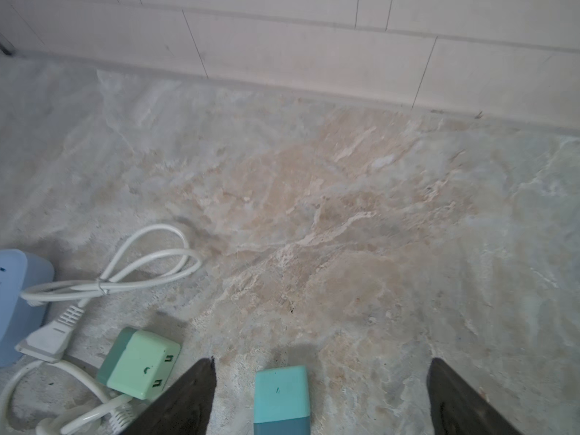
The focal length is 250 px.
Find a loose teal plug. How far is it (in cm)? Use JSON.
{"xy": [280, 395], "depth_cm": 18.6}
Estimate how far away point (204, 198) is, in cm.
29.1
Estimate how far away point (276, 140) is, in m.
0.325
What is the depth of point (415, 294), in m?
0.239
